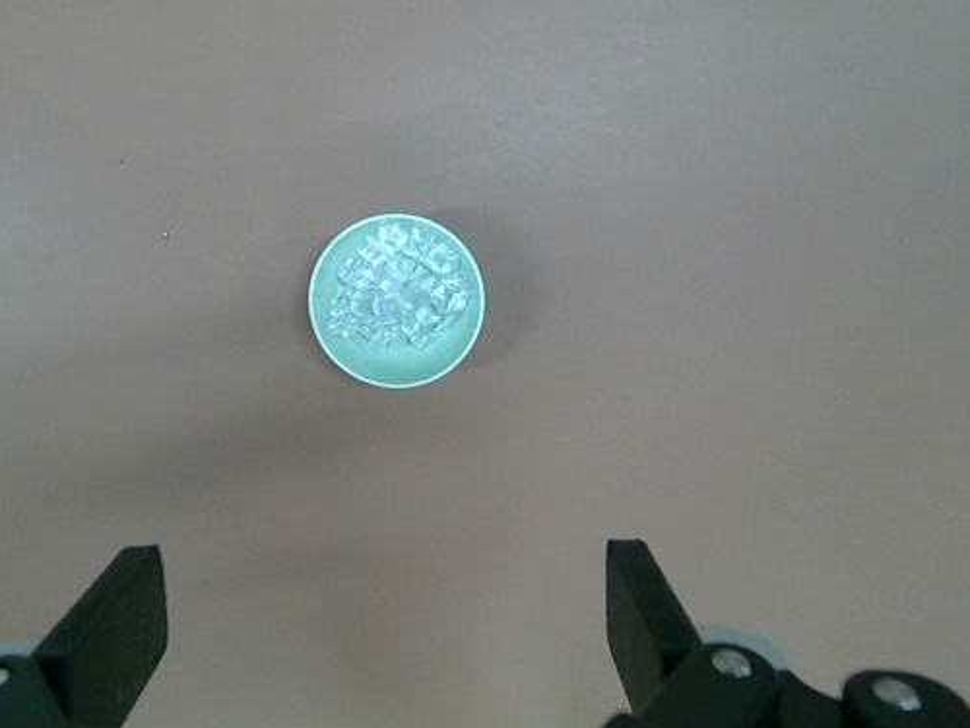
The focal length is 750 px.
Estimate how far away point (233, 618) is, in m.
0.66
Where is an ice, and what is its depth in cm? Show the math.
Location: (398, 290)
Endpoints: (340, 266), (461, 312)
Apparent span = √((461 − 340)² + (312 − 266)²) = 129 px
Actual span ≈ 10.2 cm
Distance = focal length × actual span ÷ apparent span = 750 × 10.2 ÷ 129 = 59.3 cm
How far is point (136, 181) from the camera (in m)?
0.62
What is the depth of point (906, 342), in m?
0.62
